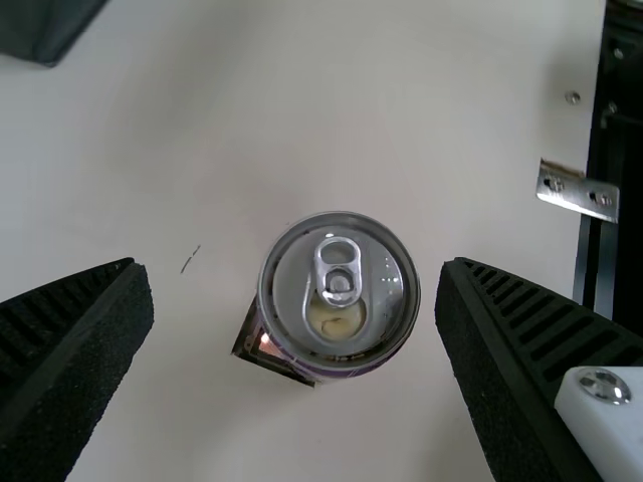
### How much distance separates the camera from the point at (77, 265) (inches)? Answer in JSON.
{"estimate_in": 11.0}

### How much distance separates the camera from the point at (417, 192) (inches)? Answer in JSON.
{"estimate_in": 12.4}

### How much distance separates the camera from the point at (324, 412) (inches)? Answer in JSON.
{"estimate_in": 10.1}

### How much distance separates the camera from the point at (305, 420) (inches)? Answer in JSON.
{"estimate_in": 10.0}

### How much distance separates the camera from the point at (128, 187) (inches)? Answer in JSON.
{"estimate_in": 12.0}

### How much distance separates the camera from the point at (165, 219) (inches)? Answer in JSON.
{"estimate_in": 11.7}

